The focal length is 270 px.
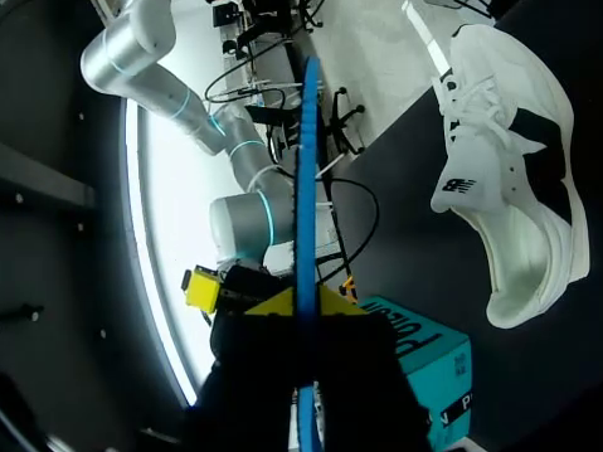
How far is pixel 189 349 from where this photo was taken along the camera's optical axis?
3.077 meters

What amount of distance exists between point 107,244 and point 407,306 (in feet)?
11.473

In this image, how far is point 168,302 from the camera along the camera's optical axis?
3056 mm

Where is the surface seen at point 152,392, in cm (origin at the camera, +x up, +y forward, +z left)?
(-234.2, 267.3, 198.8)

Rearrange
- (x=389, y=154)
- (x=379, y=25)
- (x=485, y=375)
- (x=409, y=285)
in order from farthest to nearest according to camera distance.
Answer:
(x=379, y=25) > (x=409, y=285) > (x=389, y=154) > (x=485, y=375)

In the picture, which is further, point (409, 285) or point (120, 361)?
point (120, 361)

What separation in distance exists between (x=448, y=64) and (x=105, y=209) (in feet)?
12.469

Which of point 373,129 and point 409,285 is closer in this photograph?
point 409,285

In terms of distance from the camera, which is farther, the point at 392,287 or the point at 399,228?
the point at 392,287

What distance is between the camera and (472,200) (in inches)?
6.05

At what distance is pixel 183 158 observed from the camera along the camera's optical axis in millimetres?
3108

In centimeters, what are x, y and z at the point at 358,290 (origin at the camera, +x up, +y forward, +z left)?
(-23.6, 93.2, -20.4)

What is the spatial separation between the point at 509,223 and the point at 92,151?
4.086 meters

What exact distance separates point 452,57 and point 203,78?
12.557ft

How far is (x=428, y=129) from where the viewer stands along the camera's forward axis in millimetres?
361

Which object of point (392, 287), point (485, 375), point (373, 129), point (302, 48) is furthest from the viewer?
point (302, 48)

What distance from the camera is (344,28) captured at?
1855mm

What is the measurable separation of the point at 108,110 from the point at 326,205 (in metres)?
3.383

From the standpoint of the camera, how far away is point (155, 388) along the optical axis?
2724mm

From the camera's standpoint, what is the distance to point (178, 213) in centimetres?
309.5

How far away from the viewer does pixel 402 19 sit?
116.2 cm

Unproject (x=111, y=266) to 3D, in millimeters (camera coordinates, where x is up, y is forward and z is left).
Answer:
(-595, 2747, 2422)

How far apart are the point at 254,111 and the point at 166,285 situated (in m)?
2.407
